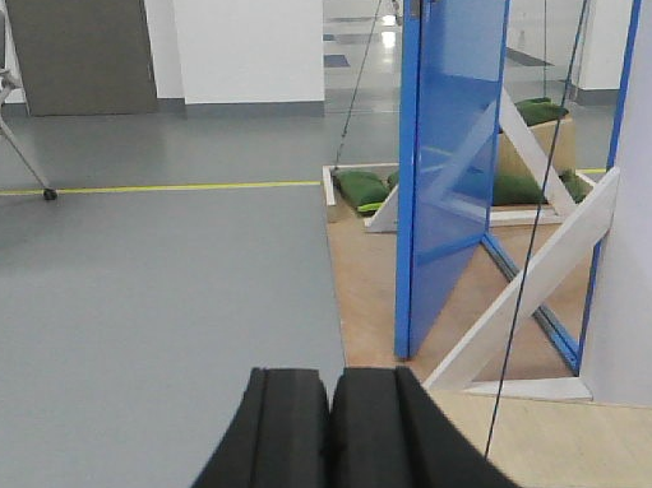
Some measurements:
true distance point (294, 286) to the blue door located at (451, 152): 0.8 m
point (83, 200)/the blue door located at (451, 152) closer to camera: the blue door located at (451, 152)
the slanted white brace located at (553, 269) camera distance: 1.4 m
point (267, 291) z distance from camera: 2.2 m
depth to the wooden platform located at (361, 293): 2.1 m
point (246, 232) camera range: 2.7 m
